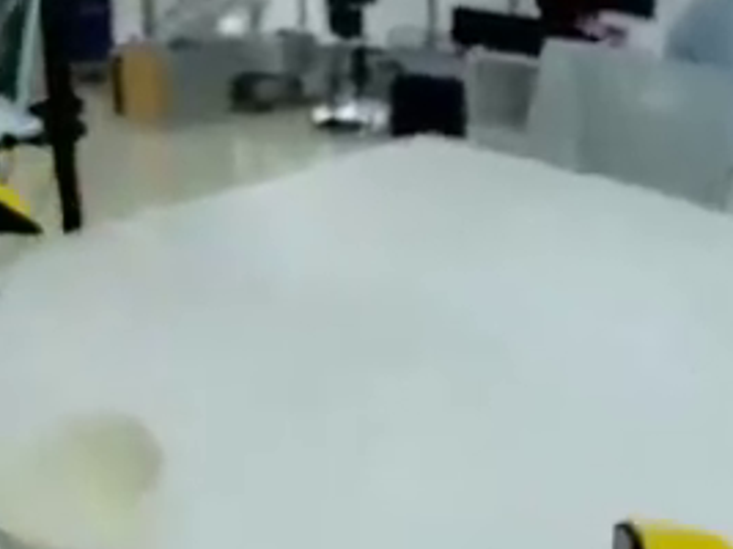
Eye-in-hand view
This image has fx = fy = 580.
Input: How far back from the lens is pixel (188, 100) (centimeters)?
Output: ~506.5 centimeters
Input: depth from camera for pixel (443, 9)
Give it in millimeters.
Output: ~5278 millimeters
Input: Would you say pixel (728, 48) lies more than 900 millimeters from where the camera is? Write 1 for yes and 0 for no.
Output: 1
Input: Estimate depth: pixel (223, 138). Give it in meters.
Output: ~4.671 meters
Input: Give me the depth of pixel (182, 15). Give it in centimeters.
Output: ~530.0 centimeters
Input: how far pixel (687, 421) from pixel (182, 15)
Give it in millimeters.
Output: ~6001 millimeters
